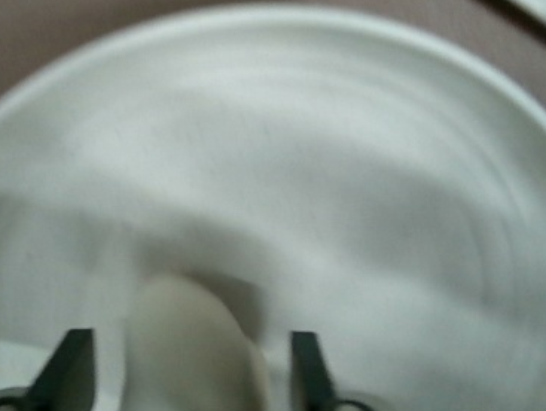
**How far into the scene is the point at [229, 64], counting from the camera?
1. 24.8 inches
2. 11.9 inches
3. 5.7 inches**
3.

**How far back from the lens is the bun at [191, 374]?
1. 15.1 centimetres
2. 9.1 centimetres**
1.

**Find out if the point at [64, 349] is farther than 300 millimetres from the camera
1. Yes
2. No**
2.

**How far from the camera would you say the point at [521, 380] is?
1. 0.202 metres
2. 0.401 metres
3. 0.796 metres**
1.

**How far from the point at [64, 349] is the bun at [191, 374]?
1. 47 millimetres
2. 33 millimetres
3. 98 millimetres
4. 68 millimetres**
2.

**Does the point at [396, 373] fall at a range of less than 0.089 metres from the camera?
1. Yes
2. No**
2.

